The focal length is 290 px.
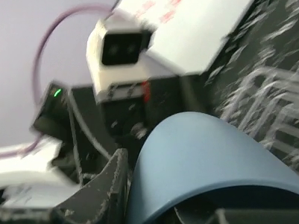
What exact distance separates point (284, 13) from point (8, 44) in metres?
0.655

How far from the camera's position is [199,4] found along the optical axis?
2.495 feet

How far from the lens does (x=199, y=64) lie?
76.3 cm

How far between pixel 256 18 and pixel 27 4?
563mm

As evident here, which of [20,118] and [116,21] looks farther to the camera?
[20,118]

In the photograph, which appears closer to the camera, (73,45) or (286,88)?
(286,88)

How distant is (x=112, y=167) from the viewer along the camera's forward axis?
0.116 meters

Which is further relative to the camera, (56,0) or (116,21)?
(56,0)

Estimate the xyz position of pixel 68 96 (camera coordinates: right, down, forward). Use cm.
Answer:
(-6.8, -1.3, 24.3)

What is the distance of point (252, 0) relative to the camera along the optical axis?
756 millimetres

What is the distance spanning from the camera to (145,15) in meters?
0.767

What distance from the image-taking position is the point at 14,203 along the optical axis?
50.8 cm

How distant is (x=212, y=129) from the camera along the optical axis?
12.3 centimetres

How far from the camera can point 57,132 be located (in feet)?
1.081

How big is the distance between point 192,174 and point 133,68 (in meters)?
0.220

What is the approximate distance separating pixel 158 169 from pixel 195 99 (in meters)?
0.191

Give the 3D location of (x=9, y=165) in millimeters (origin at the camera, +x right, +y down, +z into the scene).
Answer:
(-208, 80, 427)

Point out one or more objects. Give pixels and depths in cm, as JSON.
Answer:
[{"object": "whiteboard", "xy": [201, 0], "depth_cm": 76.0}]
